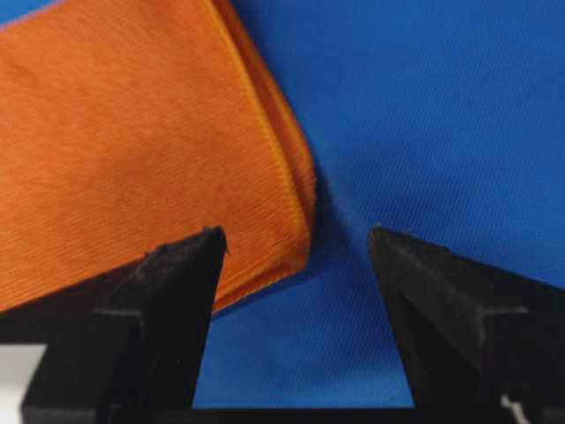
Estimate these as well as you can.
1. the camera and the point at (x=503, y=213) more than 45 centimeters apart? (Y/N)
N
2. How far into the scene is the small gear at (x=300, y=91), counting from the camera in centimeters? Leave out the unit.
not in the image
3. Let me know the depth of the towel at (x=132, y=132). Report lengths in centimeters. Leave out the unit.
22.4
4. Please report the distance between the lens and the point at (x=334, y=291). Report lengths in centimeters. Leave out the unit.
20.4
